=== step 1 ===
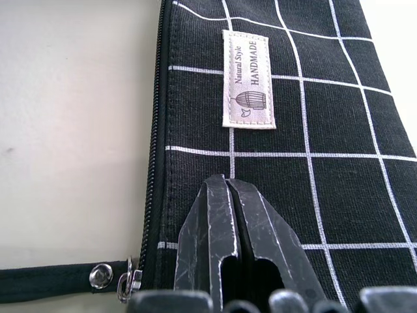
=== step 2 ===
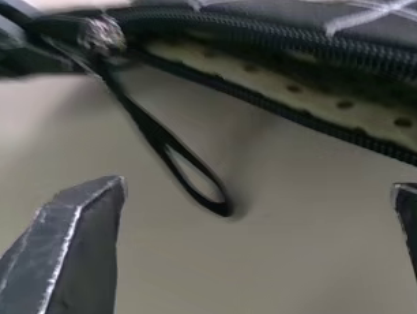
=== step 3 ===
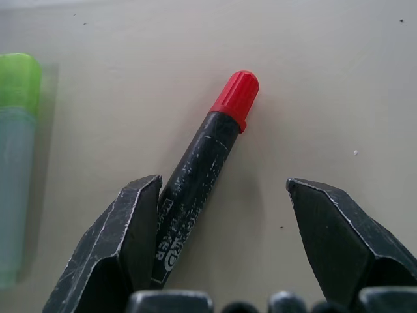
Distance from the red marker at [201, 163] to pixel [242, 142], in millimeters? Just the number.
30
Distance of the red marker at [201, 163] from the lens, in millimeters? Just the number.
107
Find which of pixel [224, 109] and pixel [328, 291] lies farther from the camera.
pixel [224, 109]
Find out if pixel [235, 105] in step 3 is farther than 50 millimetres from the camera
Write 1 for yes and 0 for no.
1
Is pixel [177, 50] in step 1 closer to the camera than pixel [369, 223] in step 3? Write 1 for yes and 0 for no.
0
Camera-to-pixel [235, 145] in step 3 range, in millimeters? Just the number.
127
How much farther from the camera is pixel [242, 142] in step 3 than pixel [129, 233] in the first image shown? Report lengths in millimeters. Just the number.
31
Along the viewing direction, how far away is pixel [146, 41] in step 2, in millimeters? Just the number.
160
